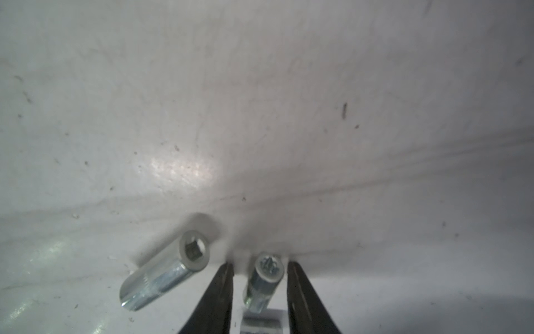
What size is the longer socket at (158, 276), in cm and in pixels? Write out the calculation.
Physical size ≈ 4.9 cm
Edge pixels: (121, 304), (207, 240)
Size in the image = √((207 − 121)² + (304 − 240)²) = 107 px
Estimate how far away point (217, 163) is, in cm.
7.1
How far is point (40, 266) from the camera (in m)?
0.105
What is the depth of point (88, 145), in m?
0.071
